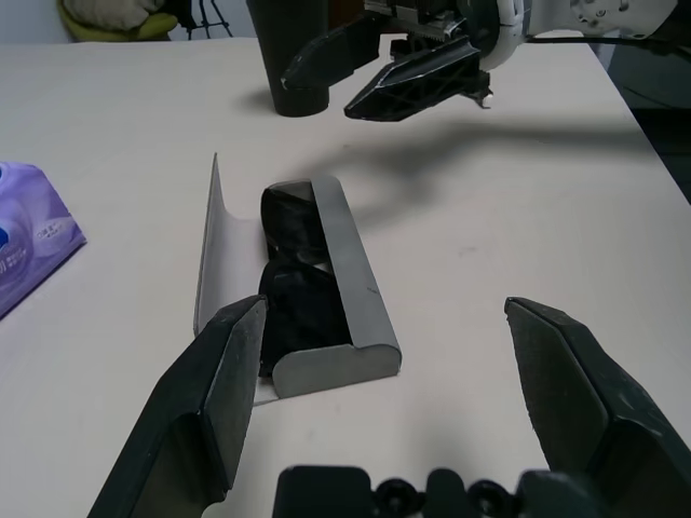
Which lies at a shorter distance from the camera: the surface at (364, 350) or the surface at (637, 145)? surface at (364, 350)
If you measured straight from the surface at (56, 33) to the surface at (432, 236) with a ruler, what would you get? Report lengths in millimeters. 1935
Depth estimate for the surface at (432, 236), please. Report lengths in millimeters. 270
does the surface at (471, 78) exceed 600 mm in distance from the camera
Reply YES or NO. NO
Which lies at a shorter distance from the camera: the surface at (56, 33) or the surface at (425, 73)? surface at (425, 73)
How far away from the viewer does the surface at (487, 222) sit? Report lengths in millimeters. 276
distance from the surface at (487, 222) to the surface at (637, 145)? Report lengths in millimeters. 166
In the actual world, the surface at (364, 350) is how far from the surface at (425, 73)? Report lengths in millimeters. 141
